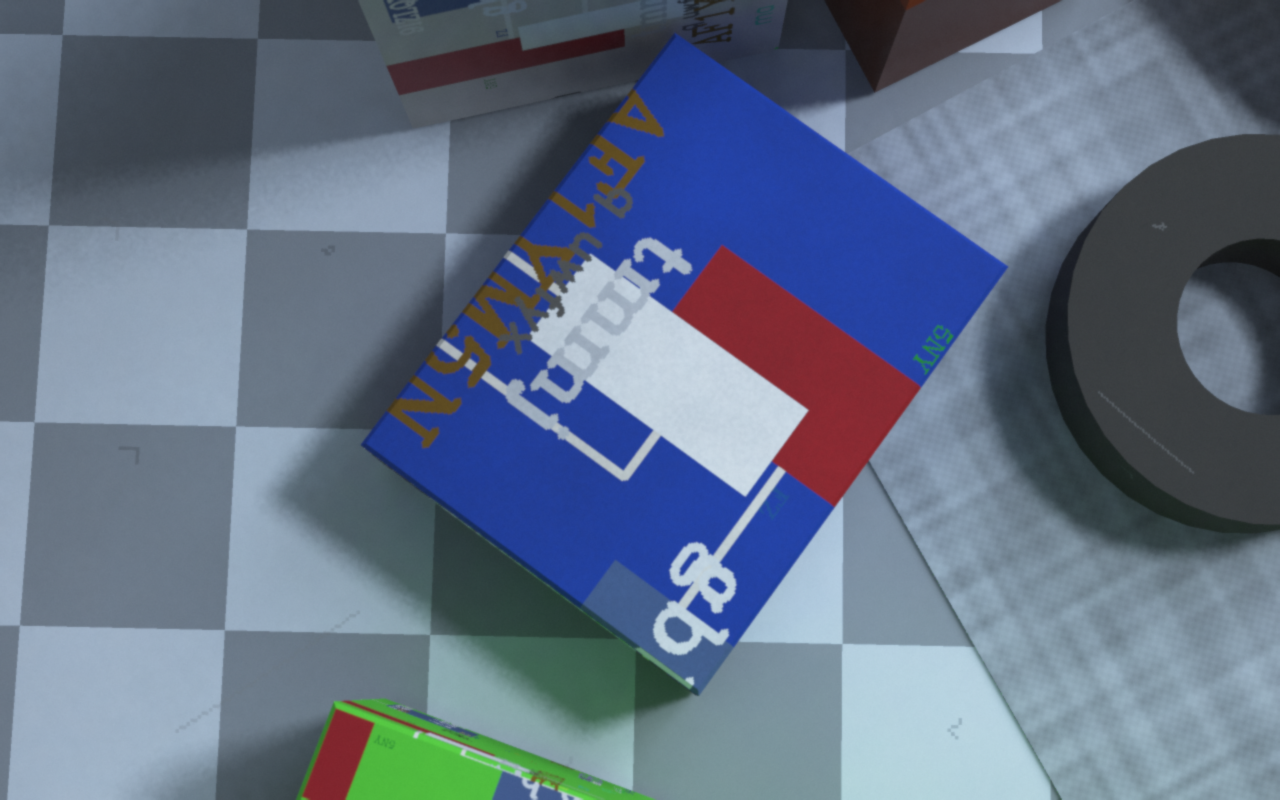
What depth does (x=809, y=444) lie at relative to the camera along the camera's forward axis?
31.6cm

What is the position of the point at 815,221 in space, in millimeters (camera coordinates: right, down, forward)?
(31, -31, 322)

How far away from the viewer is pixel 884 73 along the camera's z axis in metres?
0.345

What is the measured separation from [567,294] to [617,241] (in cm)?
1.3

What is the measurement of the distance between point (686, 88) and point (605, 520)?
77 mm

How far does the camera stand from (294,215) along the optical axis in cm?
35.3

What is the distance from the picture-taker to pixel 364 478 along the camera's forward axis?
0.346 m

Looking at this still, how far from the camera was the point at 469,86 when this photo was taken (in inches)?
13.33

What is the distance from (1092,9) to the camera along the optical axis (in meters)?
0.359

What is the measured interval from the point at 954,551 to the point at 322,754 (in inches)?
4.94

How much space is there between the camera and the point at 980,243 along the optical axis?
0.351m

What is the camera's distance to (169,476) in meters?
0.346

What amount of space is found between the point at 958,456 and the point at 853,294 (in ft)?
0.145

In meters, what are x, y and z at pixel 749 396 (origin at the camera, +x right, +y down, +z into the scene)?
(0.019, -0.001, 0.317)

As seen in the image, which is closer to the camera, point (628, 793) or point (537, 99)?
point (628, 793)

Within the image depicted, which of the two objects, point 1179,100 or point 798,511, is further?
point 1179,100

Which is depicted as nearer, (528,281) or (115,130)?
(528,281)
